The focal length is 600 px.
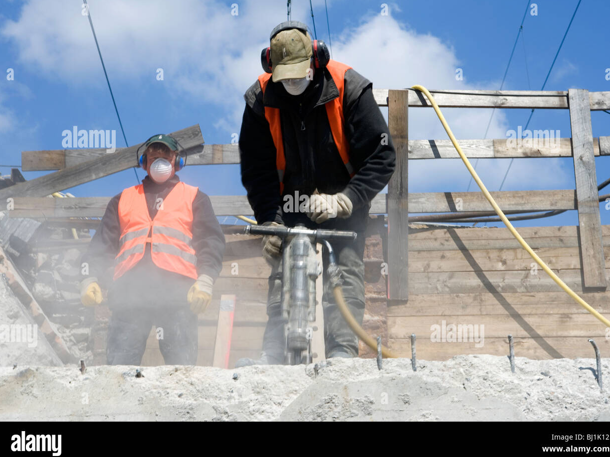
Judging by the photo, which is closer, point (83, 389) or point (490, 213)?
point (83, 389)

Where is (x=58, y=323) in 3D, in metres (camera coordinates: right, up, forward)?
(-2.70, -1.04, 6.61)

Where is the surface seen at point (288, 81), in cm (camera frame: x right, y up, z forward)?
(-9, 80, 325)

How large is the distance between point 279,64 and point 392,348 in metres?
2.99

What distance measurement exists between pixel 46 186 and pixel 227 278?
2285 mm

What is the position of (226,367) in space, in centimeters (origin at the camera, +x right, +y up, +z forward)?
(-71, -127, 550)

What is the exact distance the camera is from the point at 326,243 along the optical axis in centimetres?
314

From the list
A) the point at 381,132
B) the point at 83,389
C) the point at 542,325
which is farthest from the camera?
the point at 542,325

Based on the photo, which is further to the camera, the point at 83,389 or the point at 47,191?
the point at 47,191

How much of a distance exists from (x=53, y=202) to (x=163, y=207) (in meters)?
2.65

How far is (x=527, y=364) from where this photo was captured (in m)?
2.60

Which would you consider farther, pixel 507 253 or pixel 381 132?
pixel 507 253

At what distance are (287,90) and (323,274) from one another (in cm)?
104

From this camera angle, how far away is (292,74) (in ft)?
10.3

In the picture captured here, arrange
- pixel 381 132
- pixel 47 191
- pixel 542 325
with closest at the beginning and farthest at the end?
pixel 381 132 → pixel 542 325 → pixel 47 191

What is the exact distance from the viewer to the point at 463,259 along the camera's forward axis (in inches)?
220

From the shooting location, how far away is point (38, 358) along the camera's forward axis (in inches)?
203

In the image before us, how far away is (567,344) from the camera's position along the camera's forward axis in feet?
16.9

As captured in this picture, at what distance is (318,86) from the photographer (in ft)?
11.0

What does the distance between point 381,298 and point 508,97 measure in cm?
234

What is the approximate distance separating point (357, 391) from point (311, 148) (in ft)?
4.97

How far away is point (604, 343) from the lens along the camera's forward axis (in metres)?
5.08

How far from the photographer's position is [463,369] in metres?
2.57
